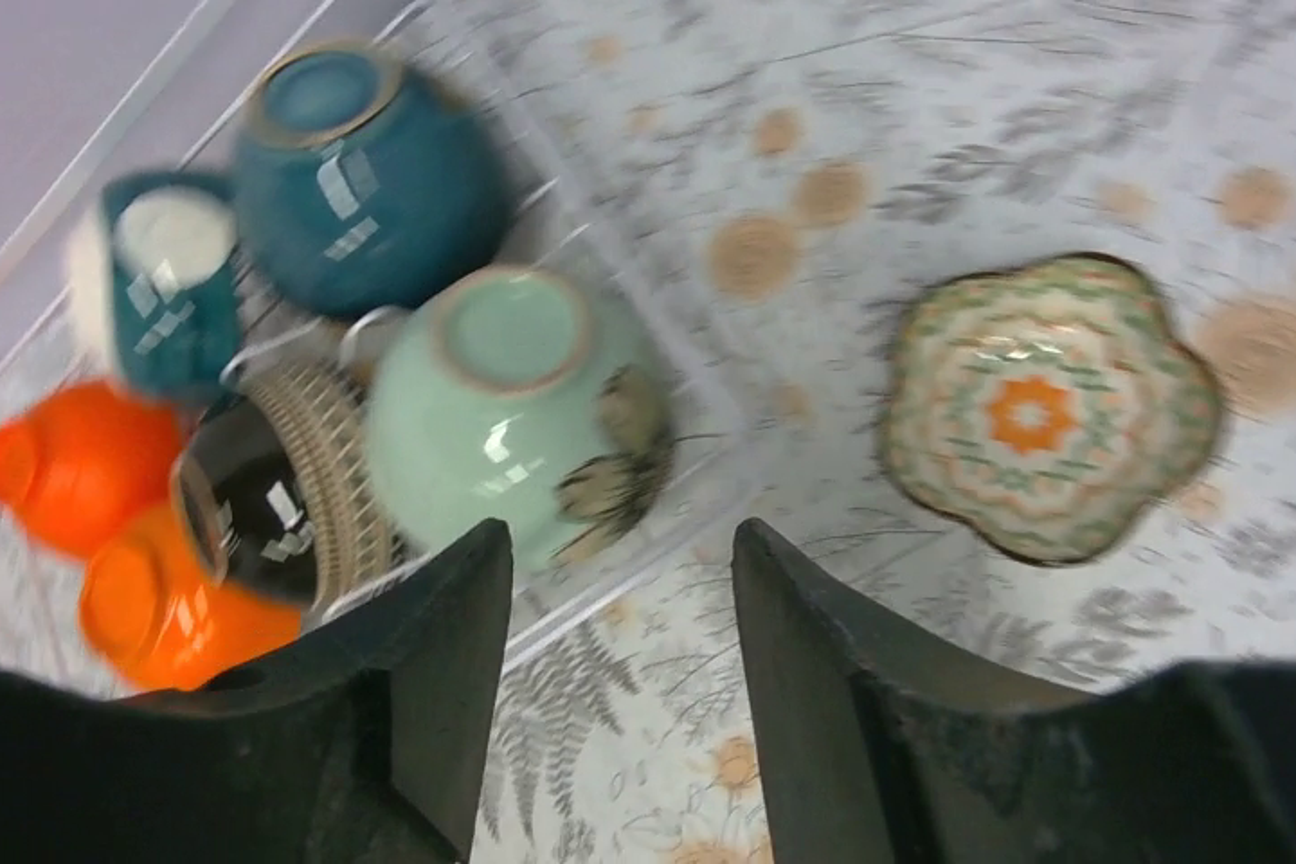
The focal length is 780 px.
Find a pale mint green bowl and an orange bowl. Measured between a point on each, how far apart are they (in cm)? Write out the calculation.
Pale mint green bowl: at (519, 431), depth ≈ 24.5 cm
Orange bowl: at (175, 625), depth ≈ 34.8 cm
Offset across the image ≈ 19.0 cm
Depth offset = 34.8 − 24.5 = 10.3 cm
Total distance = √(offset across the image² + depth offset²) = √(19.0² + 10.3²) = 21.6 cm
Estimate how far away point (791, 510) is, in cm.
31.5
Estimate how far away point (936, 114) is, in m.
0.310
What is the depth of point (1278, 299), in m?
0.256
